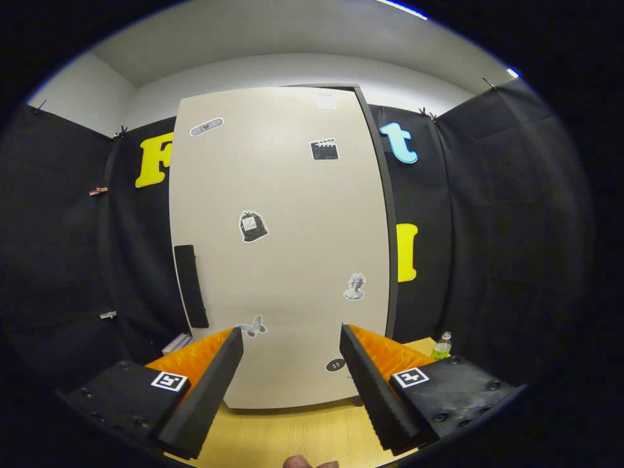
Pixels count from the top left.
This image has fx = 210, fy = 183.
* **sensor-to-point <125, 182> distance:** 72.2 centimetres
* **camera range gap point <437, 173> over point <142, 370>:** 92.3 centimetres
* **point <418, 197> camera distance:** 95.5 centimetres
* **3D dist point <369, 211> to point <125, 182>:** 110.1 centimetres
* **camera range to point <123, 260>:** 70.2 centimetres
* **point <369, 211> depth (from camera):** 33.6 centimetres
